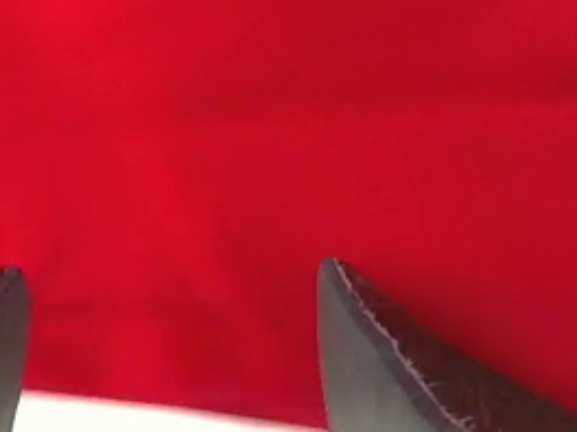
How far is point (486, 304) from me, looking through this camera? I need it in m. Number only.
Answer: 0.155
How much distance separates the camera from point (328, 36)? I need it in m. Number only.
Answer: 0.160
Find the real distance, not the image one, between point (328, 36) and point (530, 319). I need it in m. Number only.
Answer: 0.061
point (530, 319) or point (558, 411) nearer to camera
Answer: point (558, 411)
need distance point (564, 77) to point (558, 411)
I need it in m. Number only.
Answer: 0.074
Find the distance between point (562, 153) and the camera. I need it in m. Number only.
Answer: 0.148
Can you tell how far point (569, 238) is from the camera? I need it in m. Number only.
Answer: 0.149
